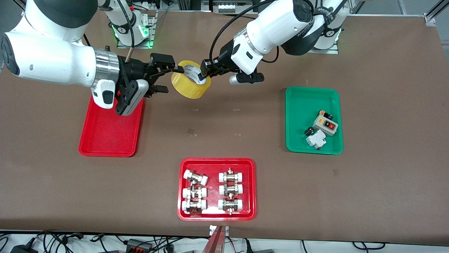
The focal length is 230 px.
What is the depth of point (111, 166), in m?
1.057
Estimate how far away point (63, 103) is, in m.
1.164
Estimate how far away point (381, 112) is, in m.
1.143
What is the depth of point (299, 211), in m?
0.995
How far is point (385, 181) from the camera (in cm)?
103.4
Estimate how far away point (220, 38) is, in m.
1.277
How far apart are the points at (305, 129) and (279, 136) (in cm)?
13.2
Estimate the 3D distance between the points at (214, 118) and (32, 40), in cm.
79.6
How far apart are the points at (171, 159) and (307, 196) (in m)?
0.638
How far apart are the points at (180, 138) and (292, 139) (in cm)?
54.0
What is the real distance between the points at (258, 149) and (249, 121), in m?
0.147
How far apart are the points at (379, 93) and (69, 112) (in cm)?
157.2
